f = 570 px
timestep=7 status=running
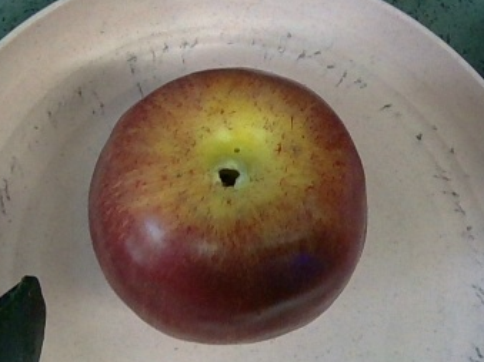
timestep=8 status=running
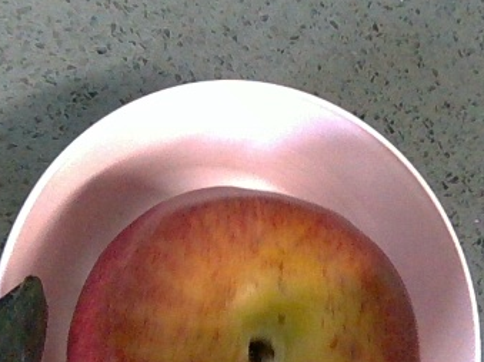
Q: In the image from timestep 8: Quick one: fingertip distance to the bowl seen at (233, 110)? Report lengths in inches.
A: 2 inches
